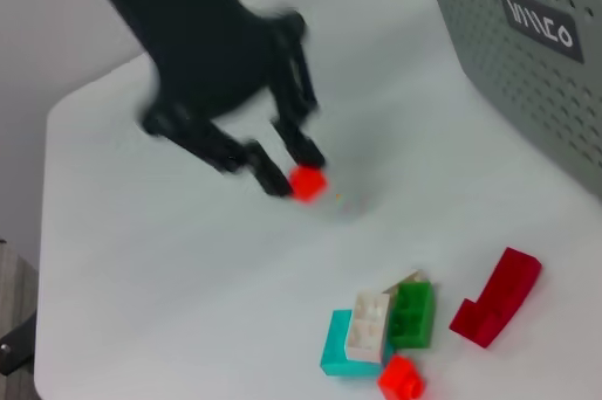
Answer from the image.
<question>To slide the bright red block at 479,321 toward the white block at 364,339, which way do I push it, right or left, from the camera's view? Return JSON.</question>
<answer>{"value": "left"}</answer>
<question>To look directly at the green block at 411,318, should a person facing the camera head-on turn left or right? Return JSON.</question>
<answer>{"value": "left"}</answer>
